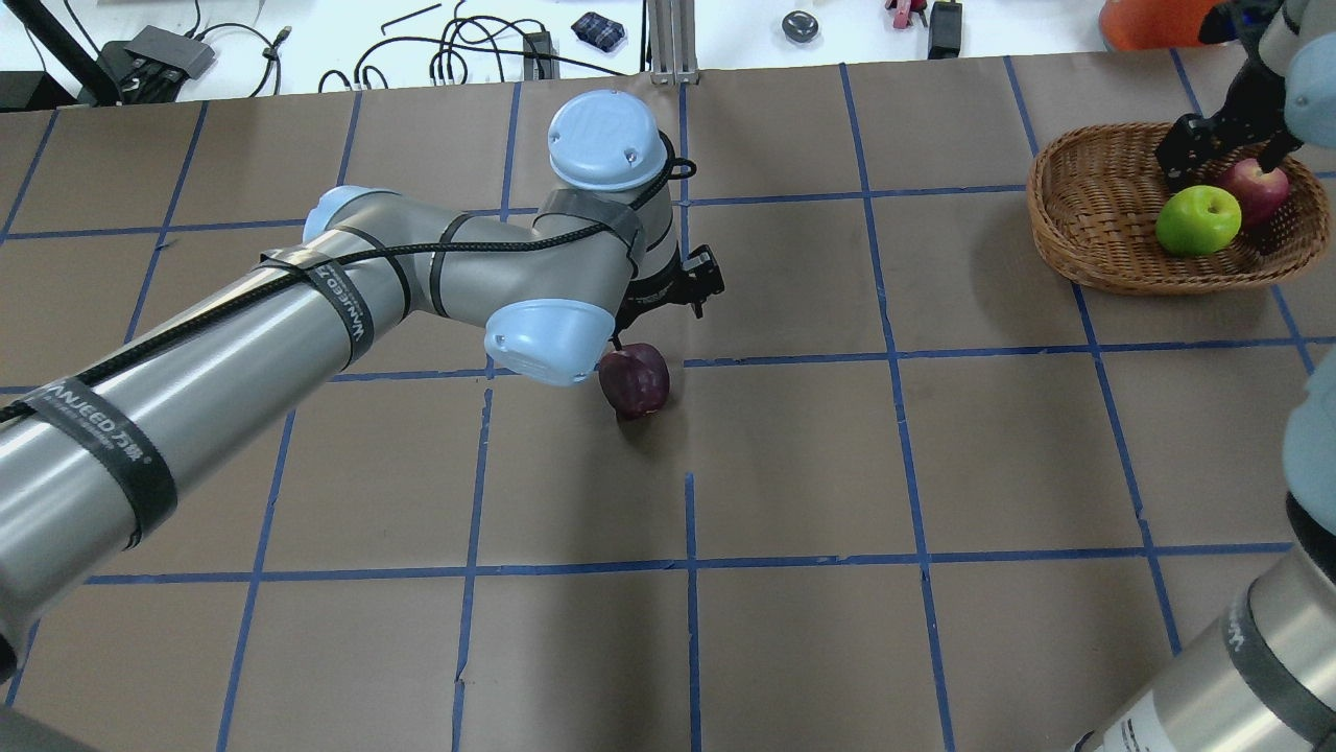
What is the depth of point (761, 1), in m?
1.236
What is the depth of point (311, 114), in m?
1.092
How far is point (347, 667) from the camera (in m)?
0.763
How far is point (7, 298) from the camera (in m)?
0.988
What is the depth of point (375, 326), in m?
0.453
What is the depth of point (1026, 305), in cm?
89.5
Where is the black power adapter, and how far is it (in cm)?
(944, 37), 115.2 cm
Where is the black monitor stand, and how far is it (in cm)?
(52, 34), 112.9 cm
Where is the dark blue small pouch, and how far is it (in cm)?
(599, 31), 120.8 cm
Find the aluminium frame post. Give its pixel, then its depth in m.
(670, 23), 0.972 m
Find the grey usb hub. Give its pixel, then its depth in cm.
(189, 57), 122.9 cm
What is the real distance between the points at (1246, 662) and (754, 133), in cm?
85.5
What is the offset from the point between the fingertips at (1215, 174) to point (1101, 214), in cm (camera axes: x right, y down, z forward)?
-4.0, 1.2, 13.8
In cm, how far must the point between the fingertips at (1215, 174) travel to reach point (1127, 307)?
16.8
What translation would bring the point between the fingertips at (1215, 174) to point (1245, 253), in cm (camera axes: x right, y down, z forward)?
11.9, 6.5, 11.0
